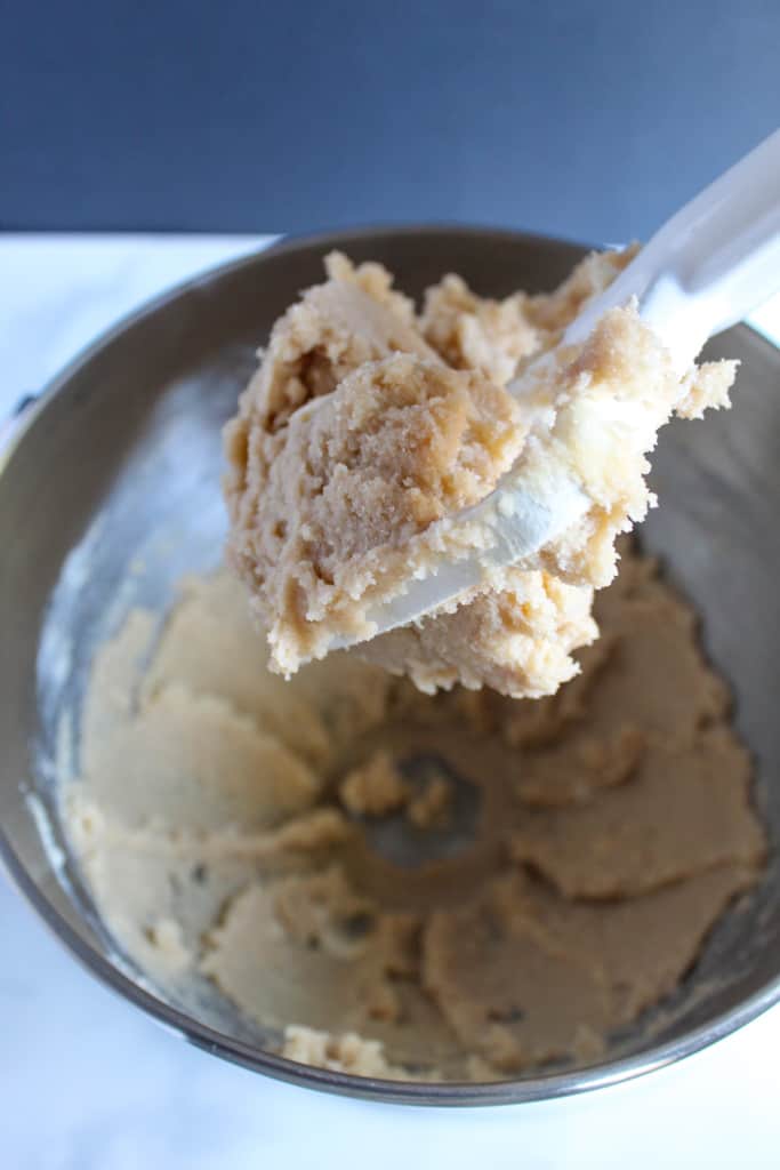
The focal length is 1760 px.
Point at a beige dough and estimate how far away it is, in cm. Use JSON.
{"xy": [348, 764], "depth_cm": 46.0}
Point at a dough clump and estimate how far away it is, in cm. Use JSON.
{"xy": [439, 453], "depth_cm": 32.1}
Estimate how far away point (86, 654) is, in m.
0.433
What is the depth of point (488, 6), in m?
0.422
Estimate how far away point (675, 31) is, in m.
0.416
